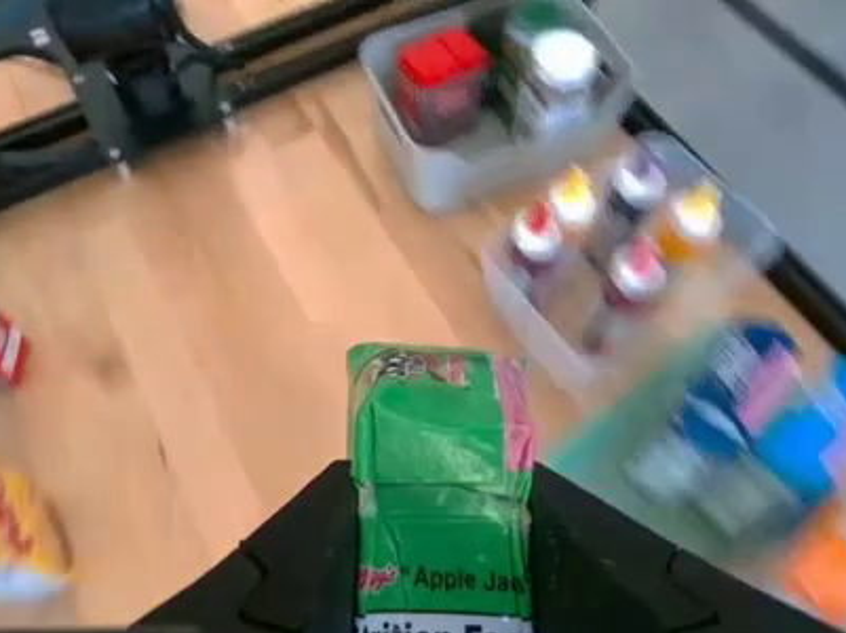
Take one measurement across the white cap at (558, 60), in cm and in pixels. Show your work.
Actual size: about 4.7 cm
Edges: (534, 60), (598, 60)
Apparent size = 598 - 534 = 64 px
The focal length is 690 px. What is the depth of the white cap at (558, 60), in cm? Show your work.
Depth = focal length * actual size / apparent size = 690 * 4.7 / 64 = 50.7 cm
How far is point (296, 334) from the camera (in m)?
0.542
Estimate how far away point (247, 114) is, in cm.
64.5
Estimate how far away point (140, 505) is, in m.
0.489
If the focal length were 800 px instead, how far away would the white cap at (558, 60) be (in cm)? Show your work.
Depth = focal length * actual size / apparent size = 800 * 4.7 / 64 = 58.8 cm
